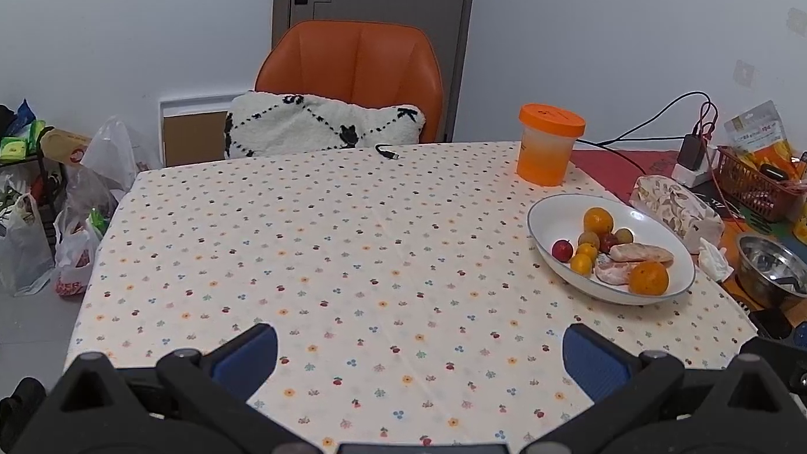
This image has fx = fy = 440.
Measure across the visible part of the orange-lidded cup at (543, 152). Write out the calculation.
Real span ≈ 12.2 cm
Edges: (536, 184), (555, 107)
Span in pixels = √((555 − 536)² + (184 − 107)²) = 79 px
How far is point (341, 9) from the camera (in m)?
1.628
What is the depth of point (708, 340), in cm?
37.4
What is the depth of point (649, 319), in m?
0.399
